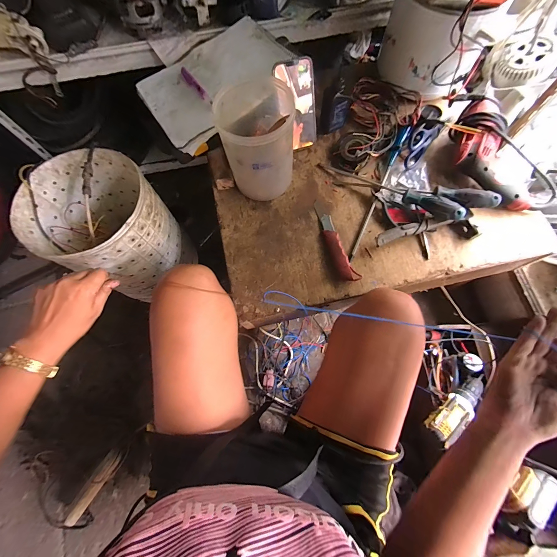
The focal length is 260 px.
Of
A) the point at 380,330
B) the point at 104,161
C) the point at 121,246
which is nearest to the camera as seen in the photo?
the point at 380,330

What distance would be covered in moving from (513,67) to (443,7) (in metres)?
0.297

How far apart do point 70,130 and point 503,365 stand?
1.138 m

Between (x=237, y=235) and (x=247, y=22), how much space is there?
19.20 inches

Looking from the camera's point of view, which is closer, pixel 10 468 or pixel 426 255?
pixel 426 255

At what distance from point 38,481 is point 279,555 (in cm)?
84.0

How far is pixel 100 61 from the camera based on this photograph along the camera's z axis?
630 millimetres

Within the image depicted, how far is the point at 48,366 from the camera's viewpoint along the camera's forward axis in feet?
1.157

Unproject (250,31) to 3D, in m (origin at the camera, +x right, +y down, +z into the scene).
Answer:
(-0.063, -0.551, 0.585)

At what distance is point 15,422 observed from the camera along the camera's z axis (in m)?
0.319

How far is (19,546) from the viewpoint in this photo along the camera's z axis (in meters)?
0.653

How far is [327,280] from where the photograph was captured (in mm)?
519

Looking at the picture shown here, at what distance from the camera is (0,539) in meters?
0.660

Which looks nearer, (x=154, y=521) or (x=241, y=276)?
(x=154, y=521)

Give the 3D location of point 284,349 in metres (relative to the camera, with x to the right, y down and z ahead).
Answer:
(0.018, 0.212, 0.787)

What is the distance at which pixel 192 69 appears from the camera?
1.899 feet

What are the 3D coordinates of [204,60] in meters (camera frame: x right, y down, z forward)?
(-0.166, -0.487, 0.588)

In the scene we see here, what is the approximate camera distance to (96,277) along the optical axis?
39.9 cm

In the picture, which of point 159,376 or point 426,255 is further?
point 426,255

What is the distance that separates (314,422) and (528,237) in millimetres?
548

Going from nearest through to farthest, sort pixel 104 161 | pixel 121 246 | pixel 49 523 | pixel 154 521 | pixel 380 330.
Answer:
pixel 154 521, pixel 380 330, pixel 121 246, pixel 104 161, pixel 49 523

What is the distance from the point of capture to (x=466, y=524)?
29.7cm

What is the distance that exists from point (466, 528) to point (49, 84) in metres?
1.143
